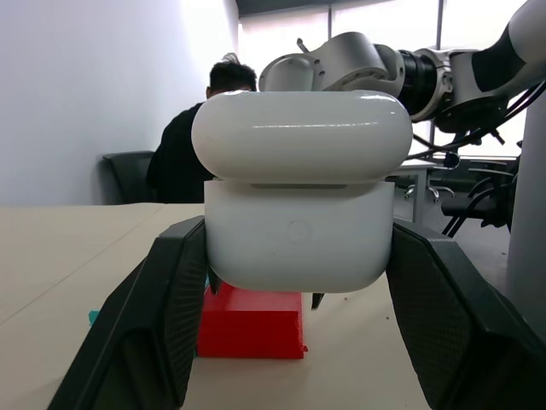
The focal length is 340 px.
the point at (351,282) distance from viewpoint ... 87 millimeters
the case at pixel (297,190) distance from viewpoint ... 85 millimeters
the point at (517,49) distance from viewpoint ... 282 millimeters
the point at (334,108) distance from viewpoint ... 76 millimeters
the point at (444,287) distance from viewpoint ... 64 millimeters
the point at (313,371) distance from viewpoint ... 235 millimeters
